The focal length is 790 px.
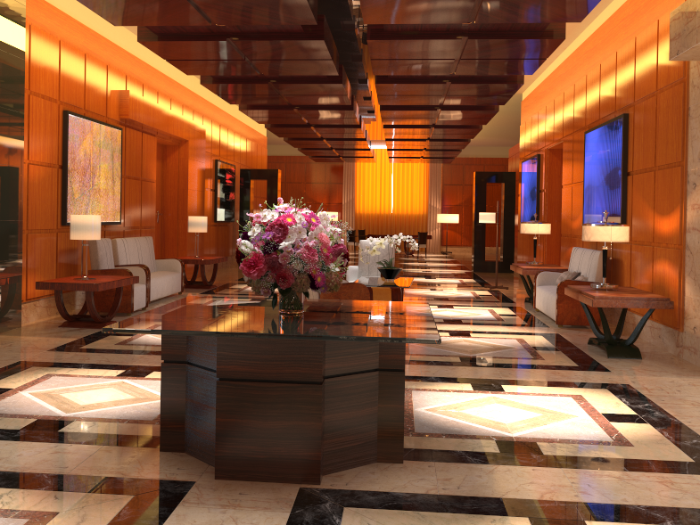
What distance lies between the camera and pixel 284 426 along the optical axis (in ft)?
12.6

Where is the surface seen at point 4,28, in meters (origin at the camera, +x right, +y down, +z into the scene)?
(-3.64, -2.46, 8.08)

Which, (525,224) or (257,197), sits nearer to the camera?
(525,224)

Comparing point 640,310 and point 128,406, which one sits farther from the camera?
point 640,310

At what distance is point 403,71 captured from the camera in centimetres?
1062

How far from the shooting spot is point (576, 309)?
381 inches

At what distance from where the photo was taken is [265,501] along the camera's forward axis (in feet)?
11.9

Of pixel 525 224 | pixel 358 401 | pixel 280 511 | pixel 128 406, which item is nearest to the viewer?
pixel 280 511

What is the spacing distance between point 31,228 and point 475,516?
279 inches

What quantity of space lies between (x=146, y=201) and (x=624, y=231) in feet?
26.5

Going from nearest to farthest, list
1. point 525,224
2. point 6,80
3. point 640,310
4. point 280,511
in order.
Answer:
point 280,511, point 6,80, point 640,310, point 525,224

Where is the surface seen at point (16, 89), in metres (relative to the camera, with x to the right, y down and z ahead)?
(-3.64, -1.88, 8.40)

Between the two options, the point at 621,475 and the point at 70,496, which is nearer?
the point at 70,496

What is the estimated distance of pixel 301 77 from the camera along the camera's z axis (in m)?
11.6

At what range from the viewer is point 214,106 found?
702 inches

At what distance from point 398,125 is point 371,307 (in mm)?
12958

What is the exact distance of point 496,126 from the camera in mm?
24209

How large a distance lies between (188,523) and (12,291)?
6.04 meters

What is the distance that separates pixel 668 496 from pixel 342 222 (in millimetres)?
27633

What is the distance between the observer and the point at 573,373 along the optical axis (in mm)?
6875

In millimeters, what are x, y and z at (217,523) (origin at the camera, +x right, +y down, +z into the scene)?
(-557, 1091, 3337)

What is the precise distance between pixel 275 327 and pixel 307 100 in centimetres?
994

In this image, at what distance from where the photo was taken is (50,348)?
293 inches
